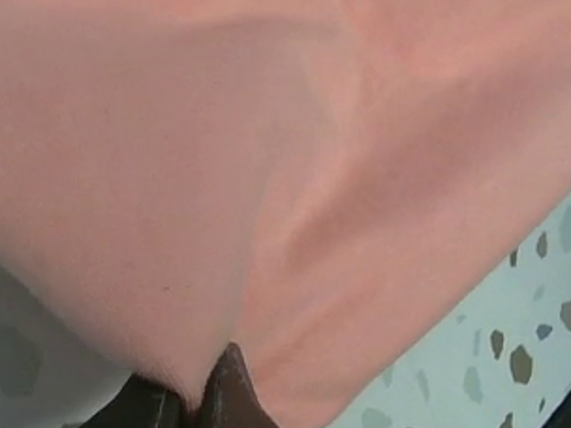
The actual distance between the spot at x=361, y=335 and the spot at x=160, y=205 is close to 6 centimeters.
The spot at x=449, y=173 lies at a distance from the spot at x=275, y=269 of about 7 centimeters.
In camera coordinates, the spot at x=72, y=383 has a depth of 19 centimeters.
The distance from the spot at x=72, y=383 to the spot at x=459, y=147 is 13 centimeters.
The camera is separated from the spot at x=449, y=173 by 21 centimeters.
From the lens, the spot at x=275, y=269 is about 17 centimeters away.
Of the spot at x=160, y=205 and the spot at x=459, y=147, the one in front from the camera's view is the spot at x=160, y=205.
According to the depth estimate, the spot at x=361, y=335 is 19 centimeters from the camera.
